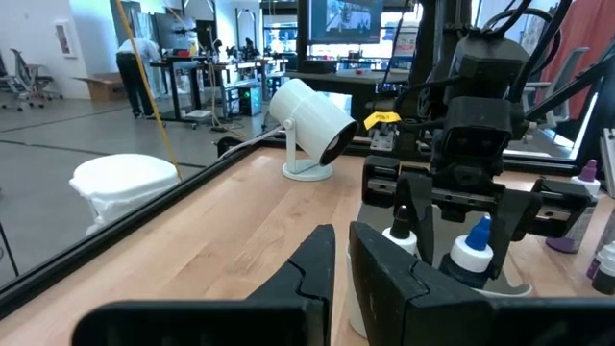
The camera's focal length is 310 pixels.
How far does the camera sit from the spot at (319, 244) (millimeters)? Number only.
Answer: 85
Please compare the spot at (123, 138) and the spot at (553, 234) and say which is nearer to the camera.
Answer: spot at (553, 234)
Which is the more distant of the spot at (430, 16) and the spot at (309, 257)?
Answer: spot at (430, 16)
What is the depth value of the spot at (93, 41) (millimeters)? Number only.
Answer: 4456
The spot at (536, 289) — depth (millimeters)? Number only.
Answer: 335
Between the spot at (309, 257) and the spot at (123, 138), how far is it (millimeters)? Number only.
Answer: 3857
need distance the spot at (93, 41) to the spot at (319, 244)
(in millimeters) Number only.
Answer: 5725
